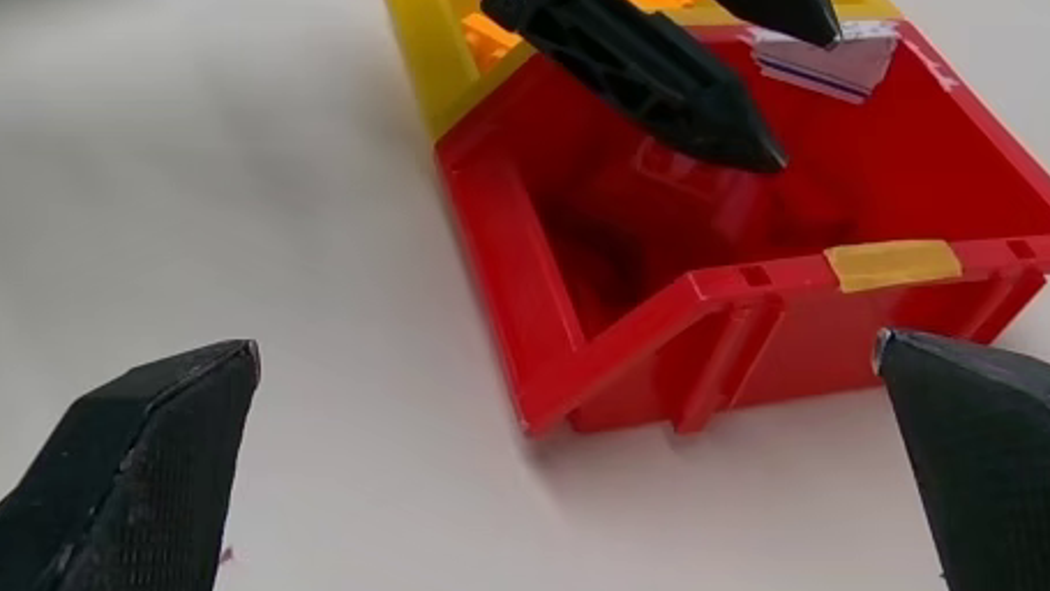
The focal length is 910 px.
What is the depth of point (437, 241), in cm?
32.8
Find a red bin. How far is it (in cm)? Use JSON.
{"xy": [665, 328], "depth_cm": 22.3}
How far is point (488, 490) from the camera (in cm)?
26.8
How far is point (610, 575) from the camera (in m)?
0.255
